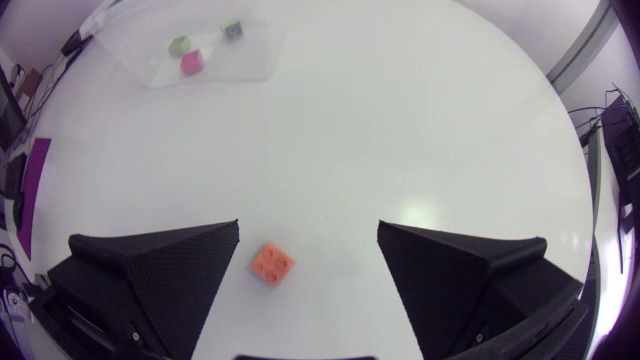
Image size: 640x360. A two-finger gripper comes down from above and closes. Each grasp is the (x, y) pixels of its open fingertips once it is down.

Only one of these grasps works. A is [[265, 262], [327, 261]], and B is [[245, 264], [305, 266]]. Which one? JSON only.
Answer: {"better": "B", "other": "finger_hits_object"}

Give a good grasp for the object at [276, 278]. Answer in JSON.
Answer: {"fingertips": [[253, 247], [296, 280]]}

